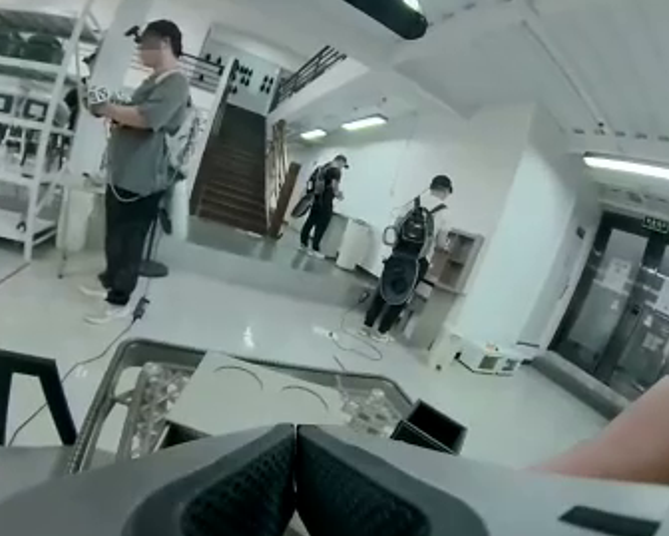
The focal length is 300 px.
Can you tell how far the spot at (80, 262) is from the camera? approx. 1968 mm
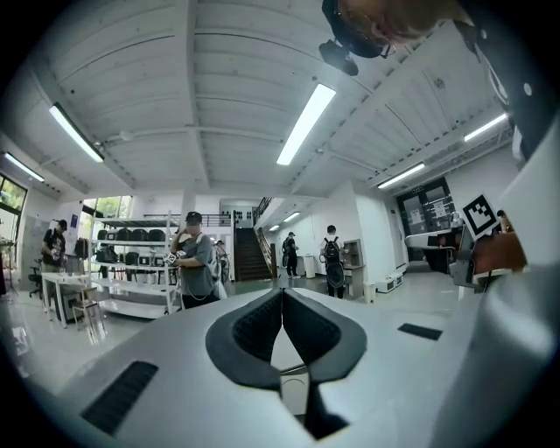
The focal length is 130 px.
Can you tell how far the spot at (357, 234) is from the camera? approx. 2837 mm
